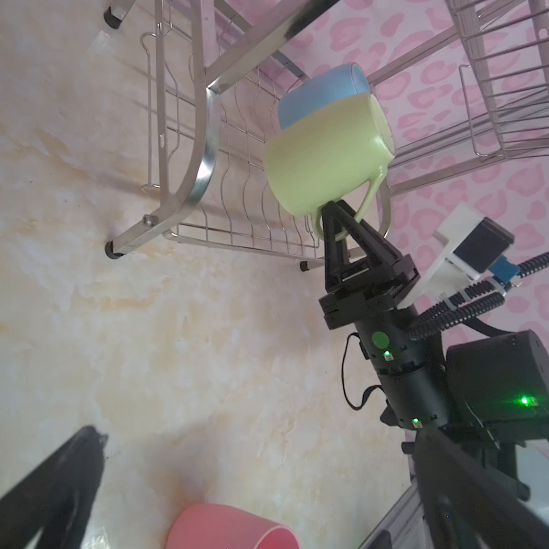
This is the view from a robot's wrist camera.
Query: Sliding the pink tumbler away from the blue mug seen at (342, 82)? Push it right or left, as the camera sees it?
Result: left
Query: Suppose the image is rotated 180 degrees. Which of the pink tumbler or the green mug seen at (332, 152) would end up nearer the bottom edge?
Result: the green mug
Query: Which sideways nudge to the green mug seen at (332, 152) is the risky one with the pink tumbler nearby, left or right from the camera's view?
Result: left
Query: In the camera's view, which direction should the gripper travel to get farther from the green mug seen at (332, 152), left or right?
Result: left
